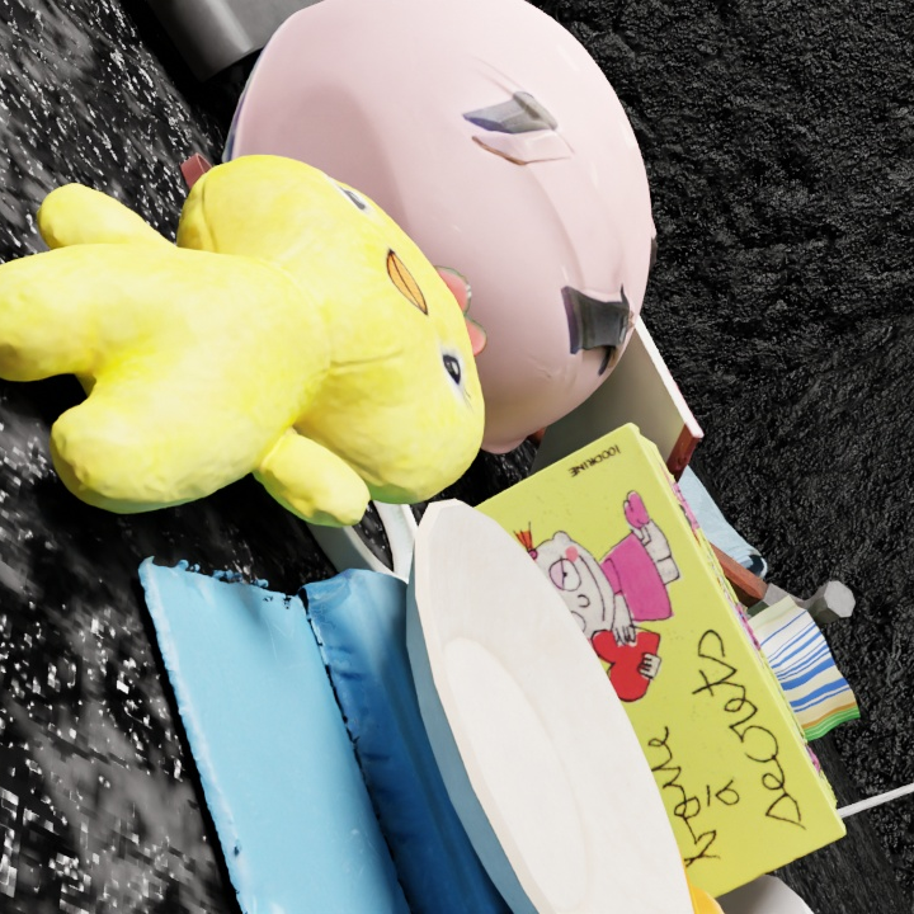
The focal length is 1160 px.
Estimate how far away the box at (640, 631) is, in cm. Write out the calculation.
Opposite edges: (559, 460), (783, 867)
True size ≈ 23.4 cm
Size in the image = √((783 − 559)² + (867 − 460)²) = 465 px
Distance from the camera = focal length × true size ÷ size in the image = 1160 × 23.4 ÷ 465 = 58.4 cm
